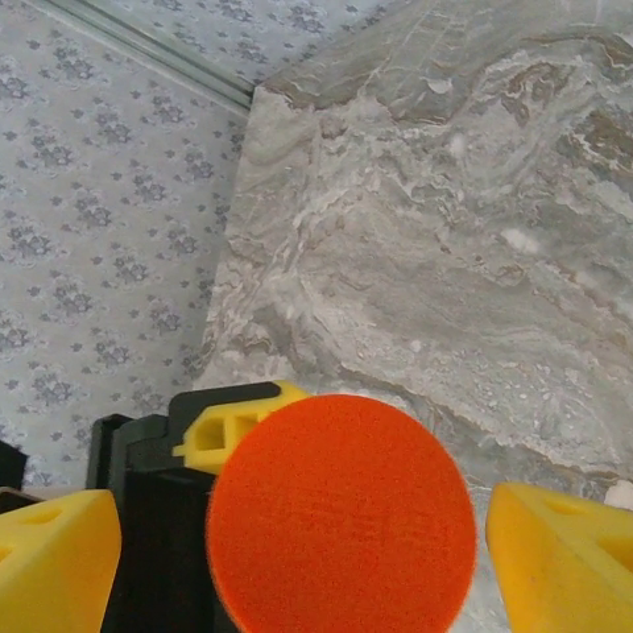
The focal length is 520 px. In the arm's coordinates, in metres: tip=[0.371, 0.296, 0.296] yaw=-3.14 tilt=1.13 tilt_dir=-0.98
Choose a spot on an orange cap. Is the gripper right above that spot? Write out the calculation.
Orange cap: at (340, 513)
Spot straight below the gripper: (303, 512)
Offset right in the image ≈ 0.005 m
Offset up in the image ≈ -0.001 m
Image right, in the arm's axes = (cos(yaw), sin(yaw)) = (cos(-3.14), sin(-3.14)) = (-1.000, -0.002)
Image up, in the arm's axes = (-sin(yaw), cos(yaw)) = (0.002, -1.000)
Move = offset right · image right + offset up · image up = 0.005 · (-1.000, -0.002) + (-0.001) · (0.002, -1.000) = (-0.005, 0.001) m
Target = tip + move = (0.371, 0.296) + (-0.005, 0.001) = (0.366, 0.297) m
Length of the move = √((-0.005)² + 0.001²) = 0.005 m
Lined up (within 0.02 m)? 0.005 < 0.02, so yes
